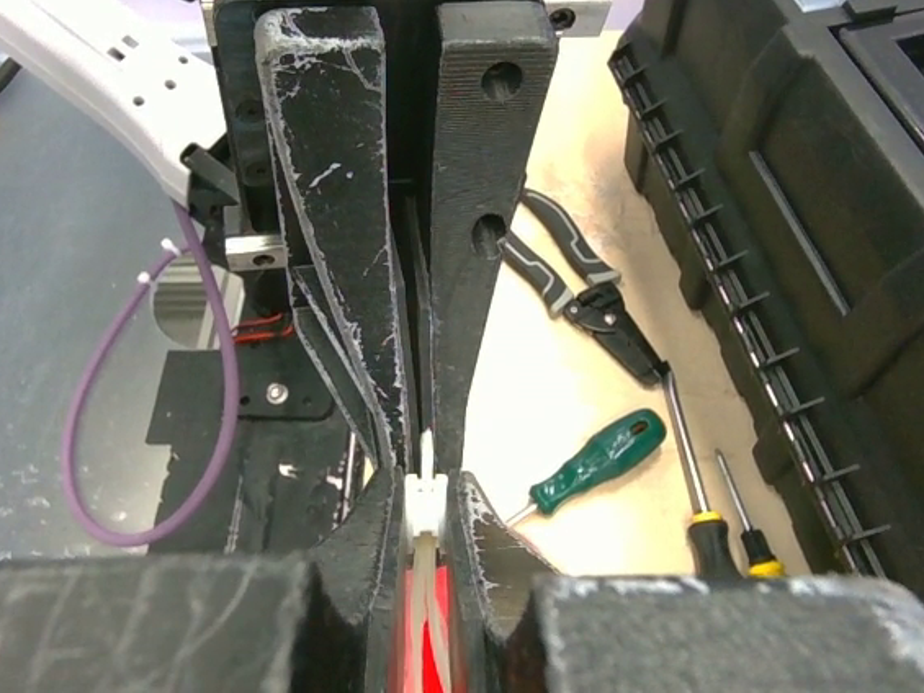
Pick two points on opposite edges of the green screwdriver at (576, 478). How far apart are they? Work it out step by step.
Physical size ≈ 9.4 cm
Edge pixels: (525, 517), (657, 418)
Apparent size = √((657 - 525)² + (517 - 418)²) = 165 px
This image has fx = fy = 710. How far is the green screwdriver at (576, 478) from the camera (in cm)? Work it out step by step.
Distance = focal length · physical size / apparent size = 710 · 9.4 / 165 = 40.4 cm
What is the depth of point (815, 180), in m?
0.298
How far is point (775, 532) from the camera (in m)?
0.387
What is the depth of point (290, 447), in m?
0.437
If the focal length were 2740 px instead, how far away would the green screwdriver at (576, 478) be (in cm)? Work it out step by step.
Distance = focal length · physical size / apparent size = 2740 · 9.4 / 165 = 156.1 cm
